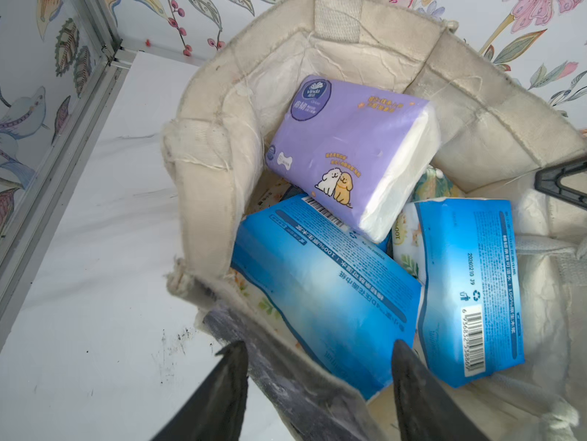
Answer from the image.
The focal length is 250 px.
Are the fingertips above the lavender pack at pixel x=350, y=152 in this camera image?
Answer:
no
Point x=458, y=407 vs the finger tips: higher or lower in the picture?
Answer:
lower
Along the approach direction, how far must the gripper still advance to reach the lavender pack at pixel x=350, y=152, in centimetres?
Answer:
12 cm
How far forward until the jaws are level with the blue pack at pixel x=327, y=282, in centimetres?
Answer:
6 cm
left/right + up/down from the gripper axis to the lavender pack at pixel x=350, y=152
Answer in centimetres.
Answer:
2 cm right, then 5 cm up
